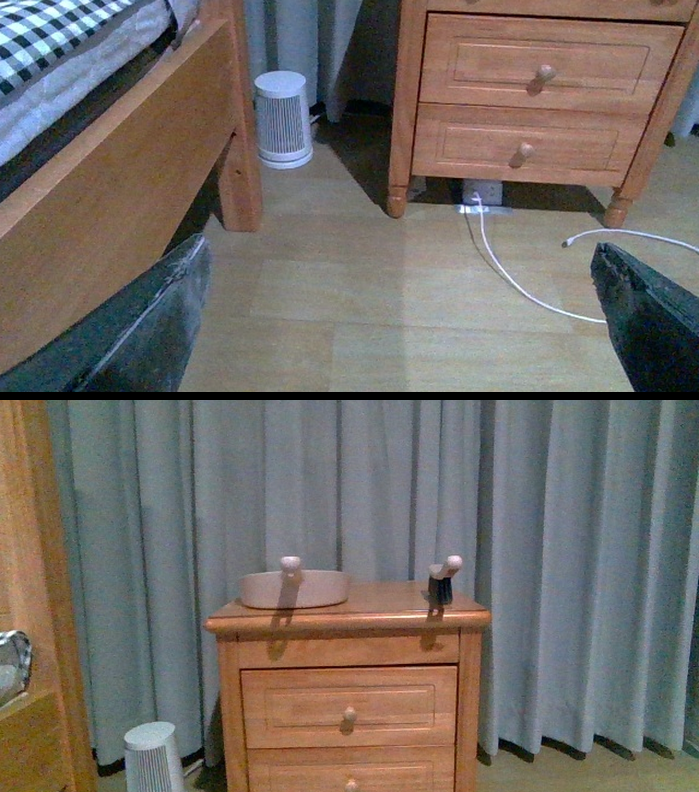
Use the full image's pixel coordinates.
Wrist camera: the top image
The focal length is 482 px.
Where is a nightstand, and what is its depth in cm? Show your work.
Location: (539, 88)
Edge pixels: (398, 65), (691, 78)
Apparent size = √((691 − 398)² + (78 − 65)²) = 293 px
Real size ≈ 46.2 cm
Distance from the camera = focal length × real size ÷ apparent size = 482 × 46.2 ÷ 293 = 76.0 cm
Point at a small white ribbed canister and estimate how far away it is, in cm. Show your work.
Location: (284, 118)
Edge pixels: (279, 70), (287, 169)
Apparent size = √((287 − 279)² + (169 − 70)²) = 99 px
Real size ≈ 22.4 cm
Distance from the camera = focal length × real size ÷ apparent size = 482 × 22.4 ÷ 99 = 109.1 cm
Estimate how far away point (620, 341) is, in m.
0.092
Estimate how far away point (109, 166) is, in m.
0.386
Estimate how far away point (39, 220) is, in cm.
30.6
